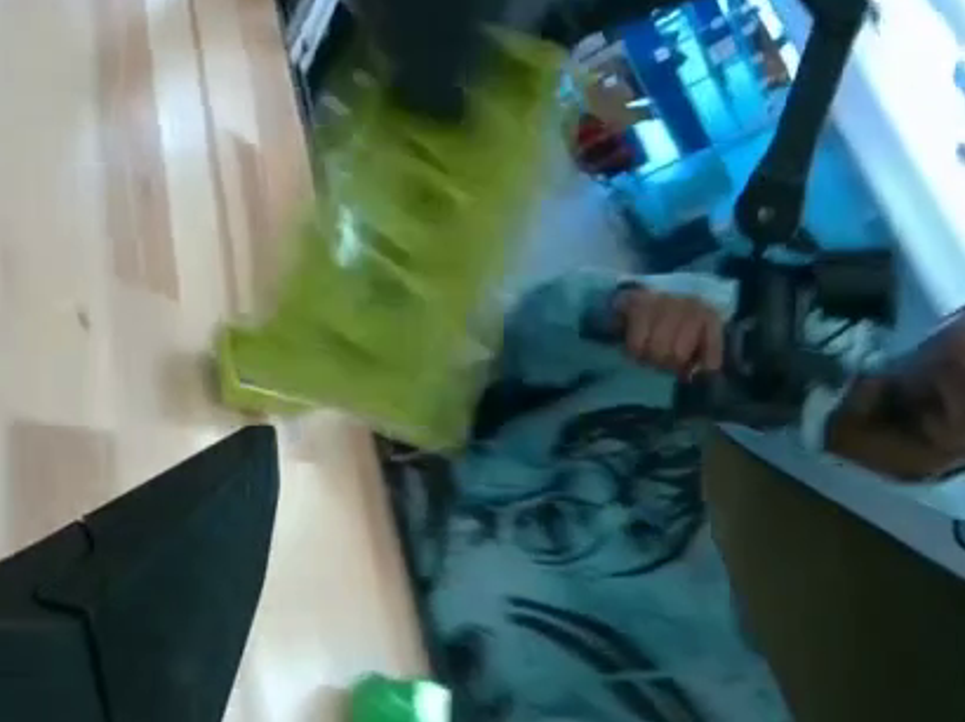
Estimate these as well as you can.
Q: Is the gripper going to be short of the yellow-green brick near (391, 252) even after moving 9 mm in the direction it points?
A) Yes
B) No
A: A
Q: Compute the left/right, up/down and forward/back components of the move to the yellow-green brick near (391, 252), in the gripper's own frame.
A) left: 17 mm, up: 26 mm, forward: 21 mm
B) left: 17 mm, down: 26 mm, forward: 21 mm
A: A
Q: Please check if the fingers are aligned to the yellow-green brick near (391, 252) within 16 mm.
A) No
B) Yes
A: A
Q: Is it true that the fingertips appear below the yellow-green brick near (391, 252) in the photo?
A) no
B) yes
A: B
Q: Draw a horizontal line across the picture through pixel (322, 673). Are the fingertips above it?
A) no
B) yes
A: B
